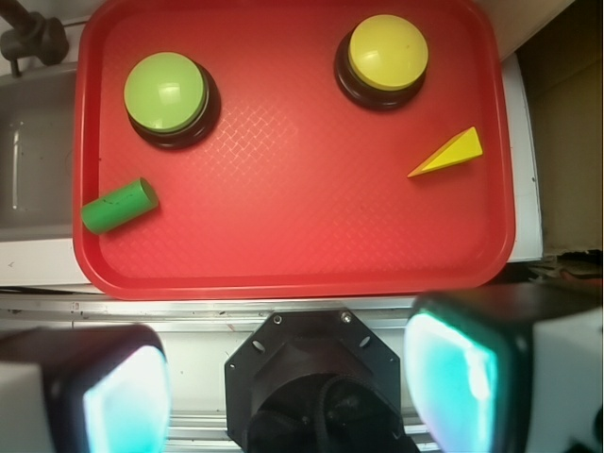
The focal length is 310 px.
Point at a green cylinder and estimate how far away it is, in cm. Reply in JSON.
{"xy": [119, 206], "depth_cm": 26.2}
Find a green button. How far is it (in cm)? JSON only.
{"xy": [168, 96], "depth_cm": 26.3}
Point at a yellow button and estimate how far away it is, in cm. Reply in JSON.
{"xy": [385, 57], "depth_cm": 26.1}
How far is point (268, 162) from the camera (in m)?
0.297
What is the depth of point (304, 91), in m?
0.300
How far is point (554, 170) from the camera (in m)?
0.289
